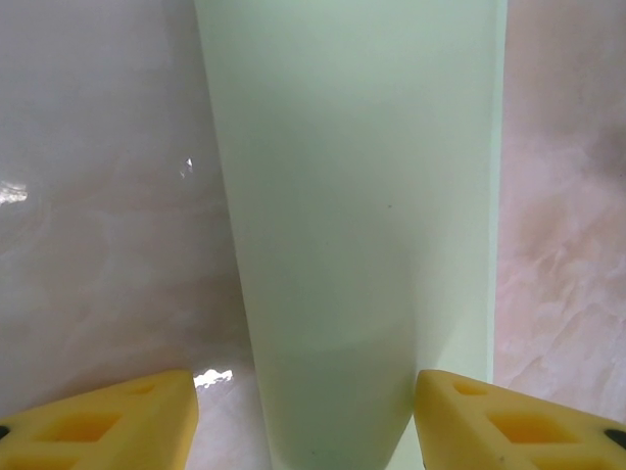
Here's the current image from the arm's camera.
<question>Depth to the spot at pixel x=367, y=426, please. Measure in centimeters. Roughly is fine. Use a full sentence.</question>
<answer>The spot at pixel x=367, y=426 sits 10 cm from the camera.</answer>
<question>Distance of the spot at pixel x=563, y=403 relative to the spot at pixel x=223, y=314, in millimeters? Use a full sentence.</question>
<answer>Going straight from the spot at pixel x=223, y=314 to the spot at pixel x=563, y=403 covers 155 mm.</answer>
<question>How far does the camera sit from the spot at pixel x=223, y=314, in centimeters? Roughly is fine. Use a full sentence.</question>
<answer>The estimated depth of the spot at pixel x=223, y=314 from the camera is 9 cm.</answer>
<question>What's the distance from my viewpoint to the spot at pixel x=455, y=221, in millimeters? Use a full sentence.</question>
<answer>Measured from the camera, the spot at pixel x=455, y=221 is 108 mm away.</answer>
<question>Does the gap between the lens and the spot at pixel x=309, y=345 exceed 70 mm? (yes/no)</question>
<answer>Yes</answer>
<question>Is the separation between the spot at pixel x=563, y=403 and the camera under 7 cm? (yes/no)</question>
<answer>No</answer>
